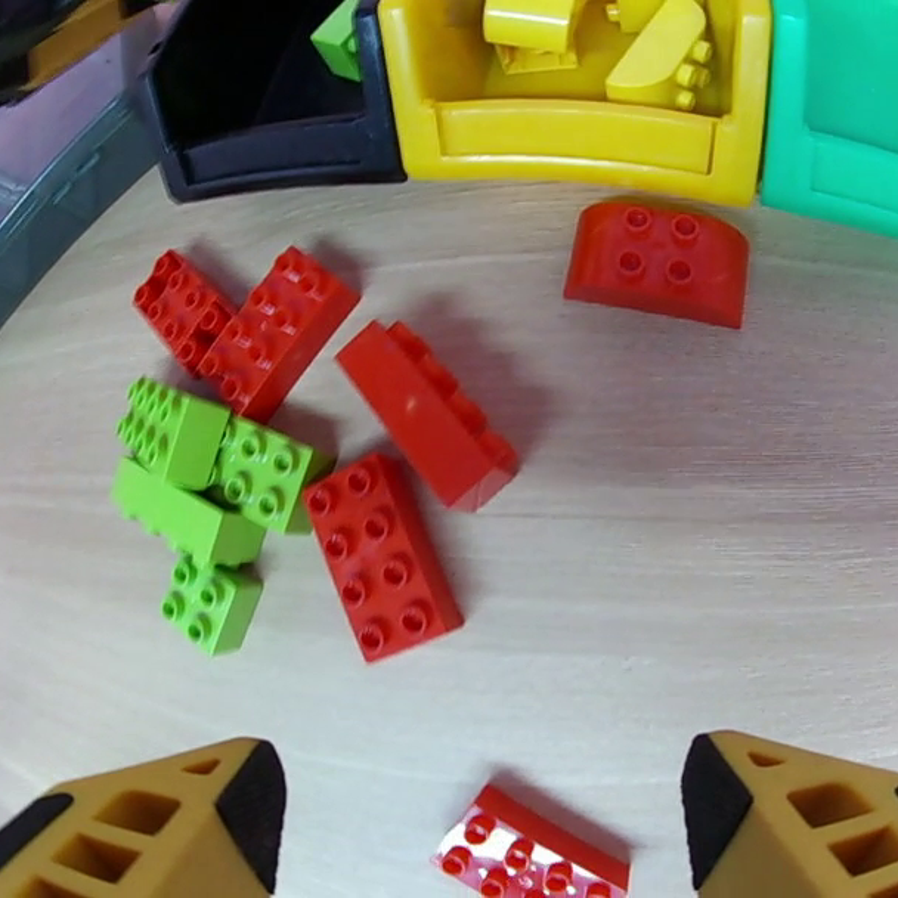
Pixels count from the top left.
If a banner gradually covered the image from the bottom up, which of the lone red brick at [536, 852] or the curved red brick at [659, 263] would be hidden first? Return JSON.
=> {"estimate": "the lone red brick"}
Camera's-eye view: which sideways move, right or left, would risk hitting the curved red brick at [659, 263]? Return JSON.
=> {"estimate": "right"}
If the photo is cropped starting at the lower edge, would the curved red brick at [659, 263] be removed before the lone red brick at [536, 852]? Return JSON.
=> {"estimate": "no"}
